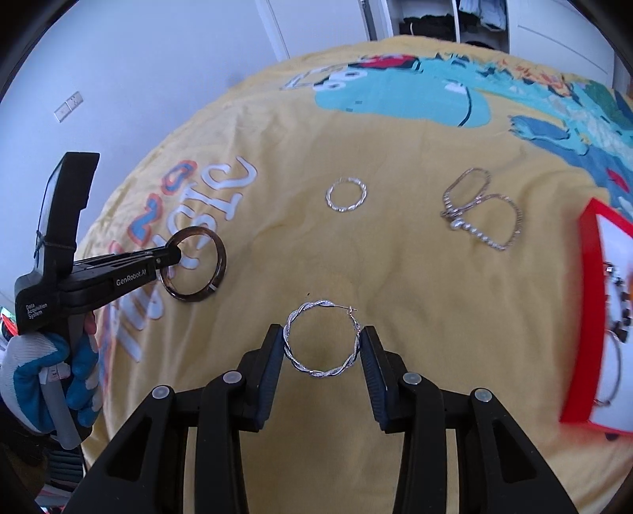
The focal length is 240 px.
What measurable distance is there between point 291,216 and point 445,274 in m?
0.149

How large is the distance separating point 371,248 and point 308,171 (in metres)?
0.129

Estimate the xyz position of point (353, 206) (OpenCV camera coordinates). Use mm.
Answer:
(29, -58, 218)

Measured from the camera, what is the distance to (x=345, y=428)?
0.426 feet

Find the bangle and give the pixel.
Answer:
(220, 257)

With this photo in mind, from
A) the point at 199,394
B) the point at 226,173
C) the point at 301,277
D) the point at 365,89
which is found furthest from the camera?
the point at 365,89

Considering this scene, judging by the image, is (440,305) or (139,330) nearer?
(440,305)

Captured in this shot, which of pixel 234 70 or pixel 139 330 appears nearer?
pixel 139 330

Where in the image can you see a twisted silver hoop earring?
(290,351)

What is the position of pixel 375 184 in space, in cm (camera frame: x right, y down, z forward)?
(5.2, -8.3, 22.4)

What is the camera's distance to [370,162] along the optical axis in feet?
0.791

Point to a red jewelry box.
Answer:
(589, 285)

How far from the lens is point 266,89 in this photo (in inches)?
19.91

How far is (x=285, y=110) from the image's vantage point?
369 mm

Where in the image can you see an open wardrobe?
(435,19)

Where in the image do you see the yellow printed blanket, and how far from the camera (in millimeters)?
[395, 257], 182 millimeters

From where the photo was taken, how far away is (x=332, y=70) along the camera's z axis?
1.559 feet

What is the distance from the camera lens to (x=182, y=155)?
398 mm

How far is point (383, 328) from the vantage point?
6.23 inches

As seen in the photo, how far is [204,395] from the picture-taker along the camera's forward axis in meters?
0.062

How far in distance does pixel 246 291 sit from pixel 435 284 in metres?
0.151

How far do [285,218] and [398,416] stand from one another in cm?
20.4
